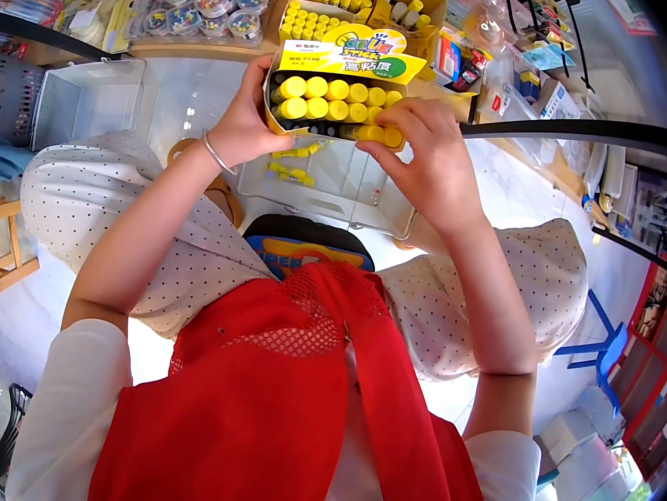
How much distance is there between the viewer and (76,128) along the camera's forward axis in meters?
0.51

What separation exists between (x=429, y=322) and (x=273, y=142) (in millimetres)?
298

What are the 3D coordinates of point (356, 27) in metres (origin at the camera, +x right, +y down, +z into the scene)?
(0.025, -0.161, 0.163)

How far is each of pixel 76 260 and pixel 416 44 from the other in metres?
0.71

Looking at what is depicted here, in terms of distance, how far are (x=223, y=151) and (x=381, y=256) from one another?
1.572ft

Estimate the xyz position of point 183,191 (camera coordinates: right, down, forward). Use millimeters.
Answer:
(-150, -62, 260)

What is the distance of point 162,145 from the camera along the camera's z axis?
58.6cm

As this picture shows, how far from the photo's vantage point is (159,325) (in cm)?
33.6

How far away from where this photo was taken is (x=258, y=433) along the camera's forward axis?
0.554 ft

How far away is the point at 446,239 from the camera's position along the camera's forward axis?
24.9cm

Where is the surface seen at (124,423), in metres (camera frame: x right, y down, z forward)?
(-0.138, 0.121, 0.131)

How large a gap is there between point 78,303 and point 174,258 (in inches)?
5.60

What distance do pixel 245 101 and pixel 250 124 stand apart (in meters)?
0.03

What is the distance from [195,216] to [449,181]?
0.34 m

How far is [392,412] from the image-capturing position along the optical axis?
18.4 cm

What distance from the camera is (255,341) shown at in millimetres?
268

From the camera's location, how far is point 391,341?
0.23 m

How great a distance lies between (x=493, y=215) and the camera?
0.77 m
